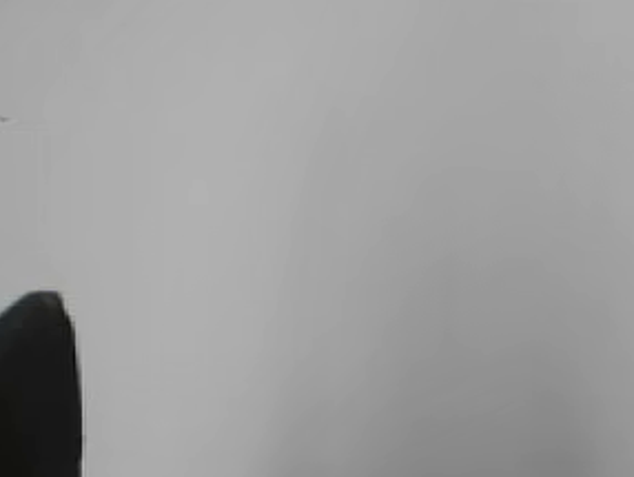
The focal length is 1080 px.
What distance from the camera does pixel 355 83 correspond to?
15.91 inches

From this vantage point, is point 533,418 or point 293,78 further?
point 293,78

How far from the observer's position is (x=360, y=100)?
0.40 metres

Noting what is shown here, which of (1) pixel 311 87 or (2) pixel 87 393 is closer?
(2) pixel 87 393

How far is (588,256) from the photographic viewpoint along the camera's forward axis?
0.37 meters

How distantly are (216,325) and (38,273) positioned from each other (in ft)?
0.20

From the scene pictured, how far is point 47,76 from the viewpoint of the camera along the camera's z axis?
16.01 inches

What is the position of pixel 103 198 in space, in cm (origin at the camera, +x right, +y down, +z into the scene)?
(-7.4, -1.4, 38.1)

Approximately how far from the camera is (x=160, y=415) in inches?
13.52

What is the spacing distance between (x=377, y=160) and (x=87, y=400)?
0.13 meters

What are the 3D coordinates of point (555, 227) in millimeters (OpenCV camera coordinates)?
(82, -4, 373)

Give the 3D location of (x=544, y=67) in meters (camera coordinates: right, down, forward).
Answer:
(0.087, -0.065, 0.407)

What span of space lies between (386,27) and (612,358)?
0.503 feet

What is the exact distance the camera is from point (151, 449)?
0.34 m

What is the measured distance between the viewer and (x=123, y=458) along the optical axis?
337 millimetres

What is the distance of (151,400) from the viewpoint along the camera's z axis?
1.134ft

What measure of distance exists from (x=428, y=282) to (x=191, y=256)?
8.0 centimetres

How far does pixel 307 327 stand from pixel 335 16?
0.433 feet

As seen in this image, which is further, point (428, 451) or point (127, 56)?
point (127, 56)

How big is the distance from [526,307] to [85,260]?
0.15m

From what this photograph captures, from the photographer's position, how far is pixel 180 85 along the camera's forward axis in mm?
404
